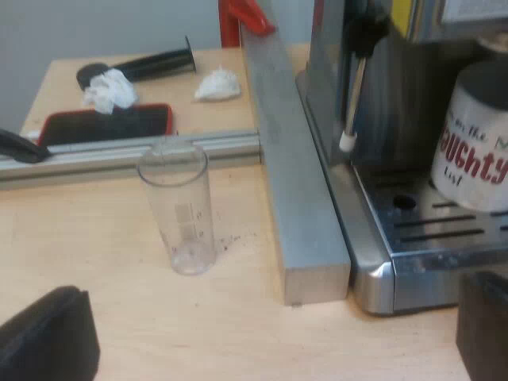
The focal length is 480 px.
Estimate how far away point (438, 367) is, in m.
0.35
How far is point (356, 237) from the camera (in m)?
0.38
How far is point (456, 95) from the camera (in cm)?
35.5
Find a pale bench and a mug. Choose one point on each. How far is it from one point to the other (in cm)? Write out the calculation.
Pale bench: at (222, 325), depth ≈ 38.3 cm
Mug: at (476, 151), depth ≈ 35.4 cm
Gap across the image ≈ 23.1 cm
Depth gap = 38.3 - 35.4 = 2.9 cm
Straight-line distance = √(gap across the image² + depth gap²) = √(23.1² + 2.9²) = 23.3 cm
